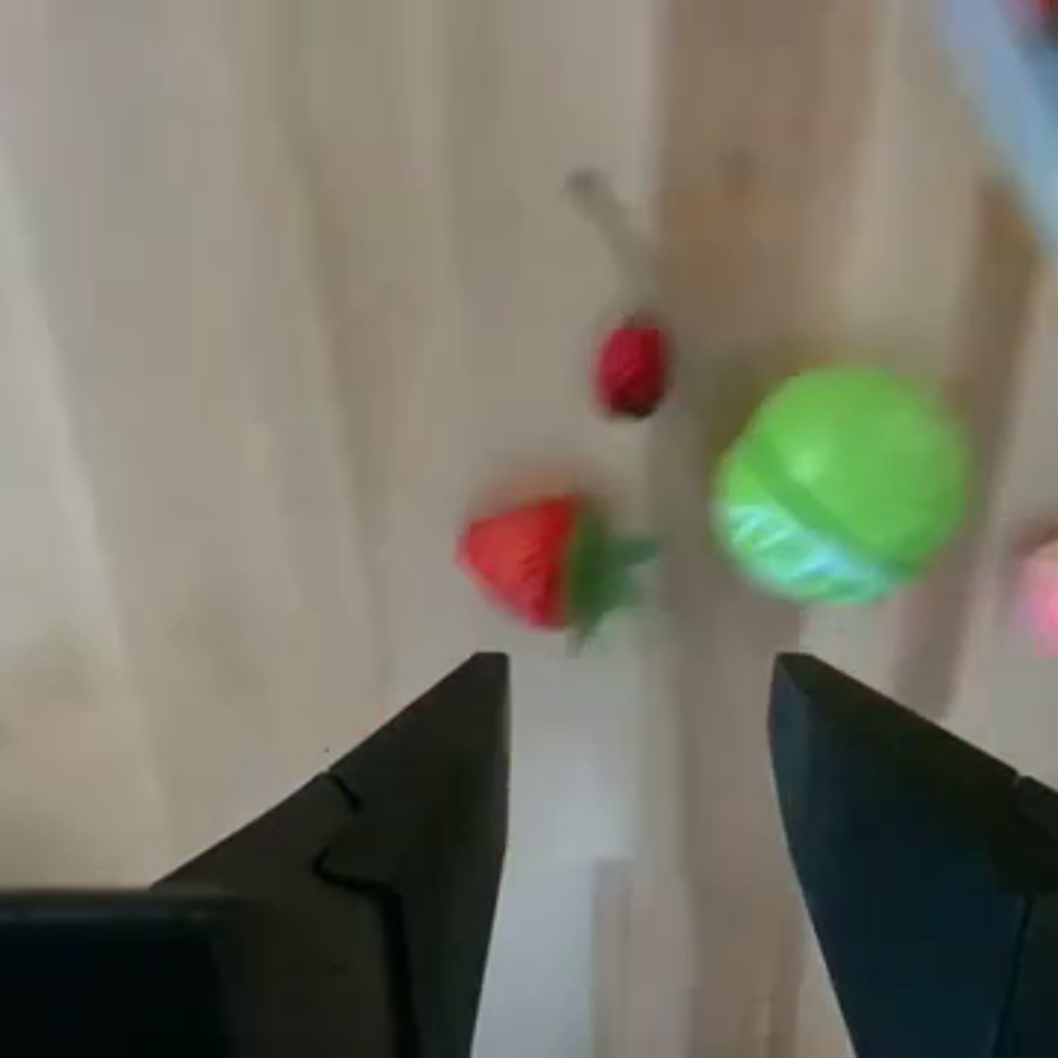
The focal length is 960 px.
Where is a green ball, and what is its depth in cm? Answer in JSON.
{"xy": [841, 483], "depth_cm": 19.3}
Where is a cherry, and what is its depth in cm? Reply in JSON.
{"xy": [633, 371], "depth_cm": 20.4}
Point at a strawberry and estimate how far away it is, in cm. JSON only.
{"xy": [542, 559], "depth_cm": 21.7}
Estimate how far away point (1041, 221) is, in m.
0.21
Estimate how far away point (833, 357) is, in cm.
22.2
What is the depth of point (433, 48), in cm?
19.0
